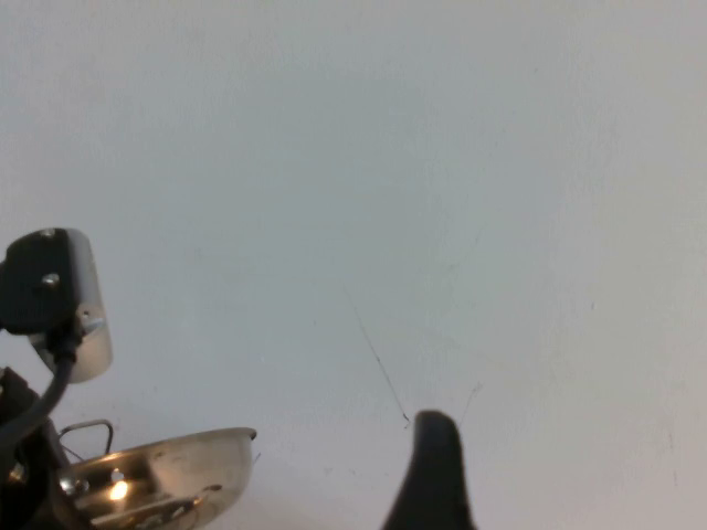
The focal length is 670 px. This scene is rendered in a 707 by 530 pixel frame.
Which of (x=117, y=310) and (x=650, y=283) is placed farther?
(x=117, y=310)

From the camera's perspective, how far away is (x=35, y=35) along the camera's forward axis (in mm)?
588

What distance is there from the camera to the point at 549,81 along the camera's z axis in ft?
1.419

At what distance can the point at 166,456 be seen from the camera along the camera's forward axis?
1.052ft

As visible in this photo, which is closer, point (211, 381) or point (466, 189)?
point (466, 189)

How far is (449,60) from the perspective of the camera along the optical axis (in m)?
0.457

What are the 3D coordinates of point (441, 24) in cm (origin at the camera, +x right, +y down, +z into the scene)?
(6.0, -17.2, 45.5)

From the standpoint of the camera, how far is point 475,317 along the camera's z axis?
0.485m

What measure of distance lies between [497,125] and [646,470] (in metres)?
0.253

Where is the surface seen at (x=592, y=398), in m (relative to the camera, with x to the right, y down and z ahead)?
(0.164, 0.081, 0.460)

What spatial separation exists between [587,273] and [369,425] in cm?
20.7

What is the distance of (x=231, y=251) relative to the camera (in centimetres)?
55.6

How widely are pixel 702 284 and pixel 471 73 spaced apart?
0.200m

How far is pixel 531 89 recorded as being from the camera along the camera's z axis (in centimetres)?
43.8

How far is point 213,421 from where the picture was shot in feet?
1.941

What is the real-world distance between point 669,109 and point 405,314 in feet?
0.726

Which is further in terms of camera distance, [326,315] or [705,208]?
[326,315]

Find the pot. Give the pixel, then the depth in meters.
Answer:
(166, 476), 0.320 meters
